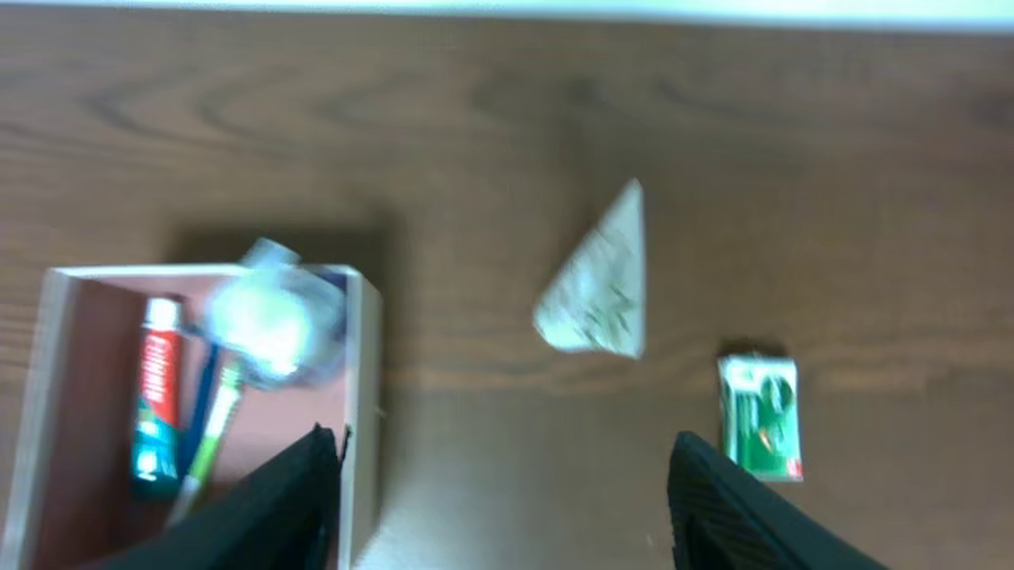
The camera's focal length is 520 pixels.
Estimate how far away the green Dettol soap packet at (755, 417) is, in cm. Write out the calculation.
True span ≈ 5.6 cm
Opposite edges: (723, 419), (798, 415)
Span in pixels = √((798 - 723)² + (419 - 415)²) = 75 px
Depth = focal length × true span / span in pixels = 520 × 5.6 / 75 = 38.8 cm
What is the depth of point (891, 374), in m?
0.430
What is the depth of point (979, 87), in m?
0.492
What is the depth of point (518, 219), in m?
0.442
